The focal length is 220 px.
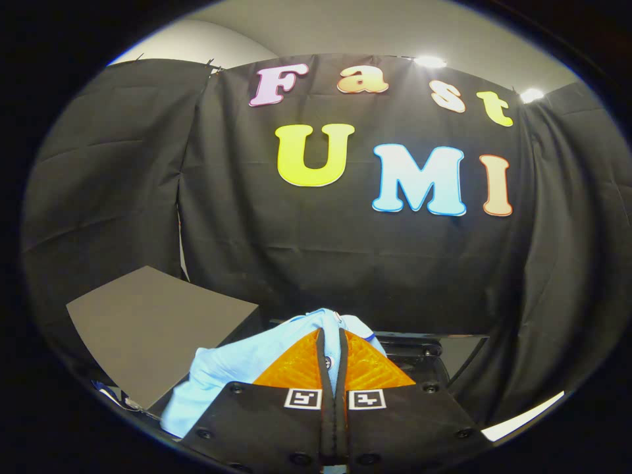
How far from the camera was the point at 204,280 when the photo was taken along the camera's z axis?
37.36 inches

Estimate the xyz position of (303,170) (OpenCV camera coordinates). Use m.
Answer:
(-0.056, -0.310, 0.835)

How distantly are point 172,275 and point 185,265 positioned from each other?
0.104 metres

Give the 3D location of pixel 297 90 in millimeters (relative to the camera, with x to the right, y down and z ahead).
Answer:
(-108, -797, 791)

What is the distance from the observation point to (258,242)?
913 millimetres

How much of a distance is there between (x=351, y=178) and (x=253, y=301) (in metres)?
0.773

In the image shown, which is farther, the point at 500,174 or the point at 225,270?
the point at 225,270

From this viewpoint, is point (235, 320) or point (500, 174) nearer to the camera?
point (235, 320)

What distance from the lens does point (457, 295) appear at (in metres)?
0.722

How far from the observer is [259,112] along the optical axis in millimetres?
819

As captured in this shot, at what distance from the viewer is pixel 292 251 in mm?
882

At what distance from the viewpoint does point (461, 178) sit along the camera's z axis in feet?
2.186

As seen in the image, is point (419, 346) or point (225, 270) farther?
point (225, 270)

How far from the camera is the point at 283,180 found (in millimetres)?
857

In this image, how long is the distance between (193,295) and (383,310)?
2.336 ft

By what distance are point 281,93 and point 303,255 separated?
34.74 inches

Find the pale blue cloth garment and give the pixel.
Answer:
(227,368)

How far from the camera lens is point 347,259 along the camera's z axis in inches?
32.33
